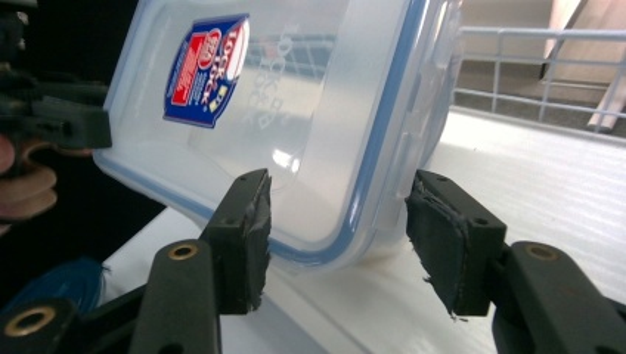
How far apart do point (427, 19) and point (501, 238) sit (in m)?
0.071

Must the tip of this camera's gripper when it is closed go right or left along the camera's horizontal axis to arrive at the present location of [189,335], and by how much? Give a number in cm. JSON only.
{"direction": "left", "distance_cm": 2.6}

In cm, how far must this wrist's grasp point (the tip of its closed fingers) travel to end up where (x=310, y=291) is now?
27.0

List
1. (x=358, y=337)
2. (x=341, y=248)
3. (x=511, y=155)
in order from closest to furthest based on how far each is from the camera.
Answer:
(x=341, y=248)
(x=358, y=337)
(x=511, y=155)

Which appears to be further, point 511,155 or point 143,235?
point 143,235

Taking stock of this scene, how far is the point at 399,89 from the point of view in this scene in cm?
10.0

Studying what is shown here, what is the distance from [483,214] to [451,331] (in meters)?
0.263

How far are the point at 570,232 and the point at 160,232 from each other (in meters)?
0.553

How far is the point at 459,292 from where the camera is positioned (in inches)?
2.82

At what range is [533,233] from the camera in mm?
340

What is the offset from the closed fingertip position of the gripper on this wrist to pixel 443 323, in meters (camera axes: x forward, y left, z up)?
(0.178, -0.110, -0.127)

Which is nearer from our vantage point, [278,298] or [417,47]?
[417,47]

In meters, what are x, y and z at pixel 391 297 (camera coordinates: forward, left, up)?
(0.322, -0.080, -0.121)

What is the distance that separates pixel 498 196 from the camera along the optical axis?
383 millimetres

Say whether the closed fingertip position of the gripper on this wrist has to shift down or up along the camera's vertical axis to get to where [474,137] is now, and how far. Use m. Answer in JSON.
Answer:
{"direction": "up", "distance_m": 0.062}

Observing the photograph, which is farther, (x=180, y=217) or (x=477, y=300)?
(x=180, y=217)

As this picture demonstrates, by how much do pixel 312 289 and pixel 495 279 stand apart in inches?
12.10

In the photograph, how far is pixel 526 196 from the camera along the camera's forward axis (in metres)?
0.372

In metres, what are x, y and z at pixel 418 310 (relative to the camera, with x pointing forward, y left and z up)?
(0.305, -0.101, -0.128)

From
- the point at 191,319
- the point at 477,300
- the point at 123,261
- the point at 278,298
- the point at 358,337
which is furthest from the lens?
the point at 123,261

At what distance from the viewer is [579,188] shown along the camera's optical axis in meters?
0.361

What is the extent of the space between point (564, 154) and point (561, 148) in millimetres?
11

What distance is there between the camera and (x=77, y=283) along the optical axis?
397 millimetres

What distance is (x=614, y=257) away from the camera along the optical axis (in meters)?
0.303

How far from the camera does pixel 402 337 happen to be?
0.964ft

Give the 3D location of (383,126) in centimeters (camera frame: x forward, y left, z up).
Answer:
(9.8, -2.2, 1.5)
